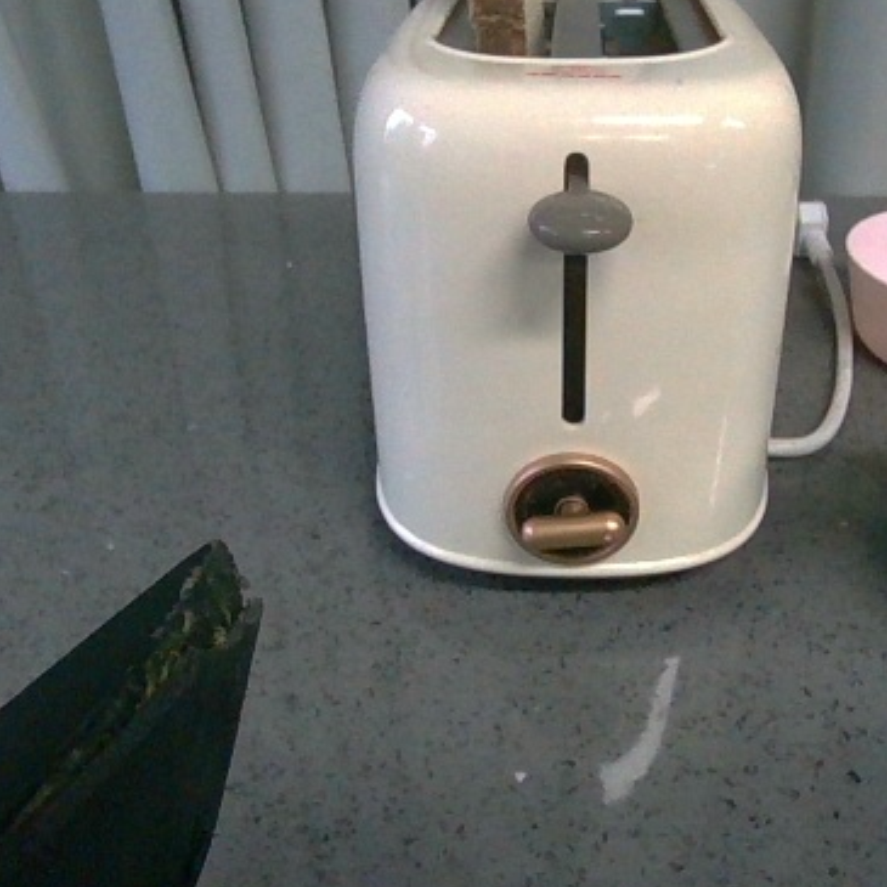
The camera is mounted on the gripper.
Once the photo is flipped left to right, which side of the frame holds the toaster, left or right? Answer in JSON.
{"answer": "left"}

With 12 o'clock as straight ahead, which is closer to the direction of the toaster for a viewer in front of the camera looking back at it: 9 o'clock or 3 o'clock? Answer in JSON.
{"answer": "9 o'clock"}

